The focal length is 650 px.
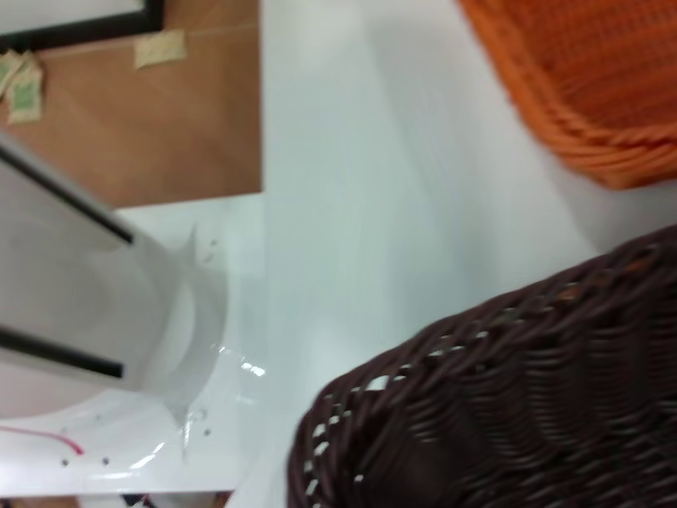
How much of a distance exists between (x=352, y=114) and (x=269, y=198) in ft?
0.20

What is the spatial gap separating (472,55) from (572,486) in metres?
0.21

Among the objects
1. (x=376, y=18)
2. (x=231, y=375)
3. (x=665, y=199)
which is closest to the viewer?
(x=665, y=199)

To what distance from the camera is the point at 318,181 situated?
32.5 centimetres

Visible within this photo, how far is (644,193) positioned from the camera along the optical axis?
0.29 meters

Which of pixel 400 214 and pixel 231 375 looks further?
pixel 231 375

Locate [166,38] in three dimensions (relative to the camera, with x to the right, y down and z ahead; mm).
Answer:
(-293, -368, 1120)

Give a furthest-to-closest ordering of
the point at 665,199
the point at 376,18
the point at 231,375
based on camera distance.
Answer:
the point at 231,375 → the point at 376,18 → the point at 665,199

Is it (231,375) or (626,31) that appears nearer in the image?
(626,31)

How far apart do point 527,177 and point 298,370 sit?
0.458 feet

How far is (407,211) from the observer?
0.31 m

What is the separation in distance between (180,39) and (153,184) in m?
0.27

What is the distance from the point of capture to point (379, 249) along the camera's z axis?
307mm

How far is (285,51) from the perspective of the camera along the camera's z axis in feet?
1.16

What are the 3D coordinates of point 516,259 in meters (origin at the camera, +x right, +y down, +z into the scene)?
(0.080, 0.003, 0.292)

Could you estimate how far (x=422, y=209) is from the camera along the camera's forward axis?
0.31m

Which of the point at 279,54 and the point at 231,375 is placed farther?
the point at 231,375

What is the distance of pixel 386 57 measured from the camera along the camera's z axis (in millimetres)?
341

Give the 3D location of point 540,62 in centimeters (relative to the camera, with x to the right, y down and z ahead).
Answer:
(9.7, -9.2, 31.4)

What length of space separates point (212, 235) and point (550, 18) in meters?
0.58

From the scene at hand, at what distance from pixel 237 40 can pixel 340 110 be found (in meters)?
0.82

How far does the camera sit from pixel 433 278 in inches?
11.72

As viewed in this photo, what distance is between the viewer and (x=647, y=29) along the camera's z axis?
1.016 ft
